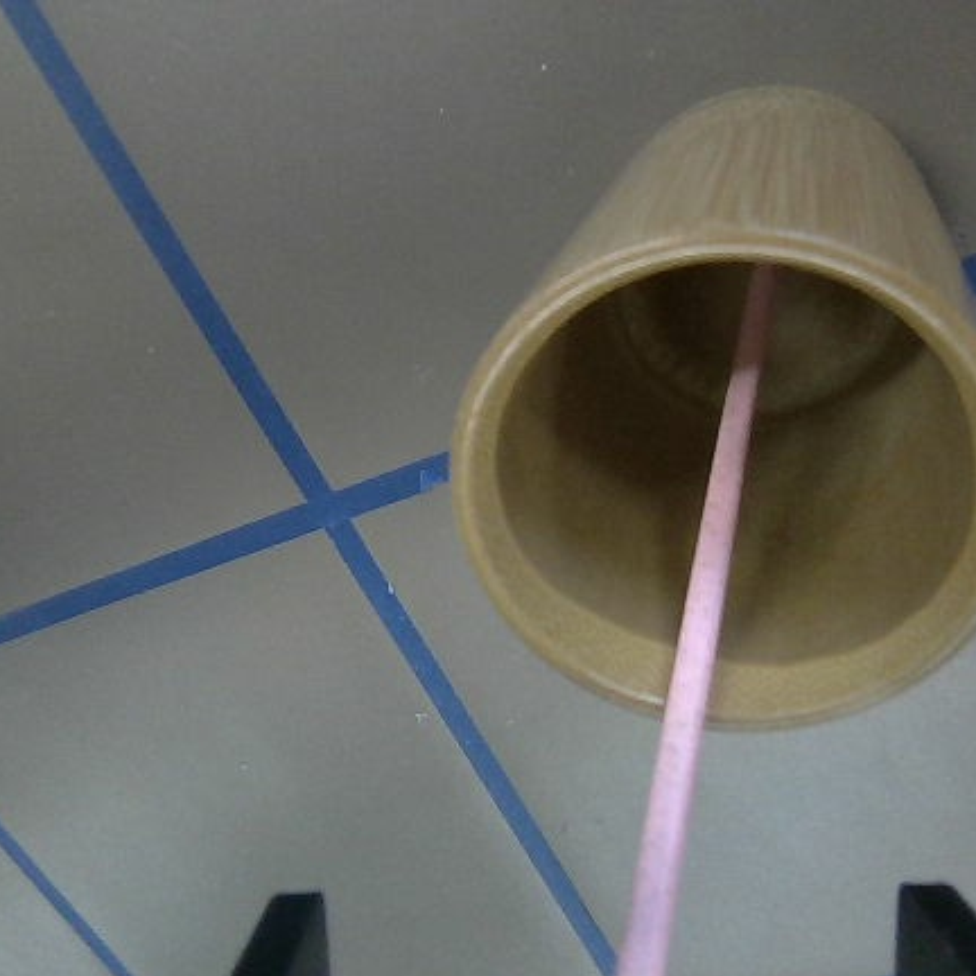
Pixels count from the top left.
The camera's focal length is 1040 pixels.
Q1. how far to strafe and how far to raise or lower to aim at the pale-pink chopstick
In inches, please.
A1. 0.4 right, 0.9 up

Q2. how far to strafe and how far to raise or lower to aim at the wooden cup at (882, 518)
In inches, please.
A2. 2.1 right, 2.4 up

Q3. Robot, how far forward along the gripper's axis is the wooden cup from your fingertips in inches? Digits only.
A3. 1.5

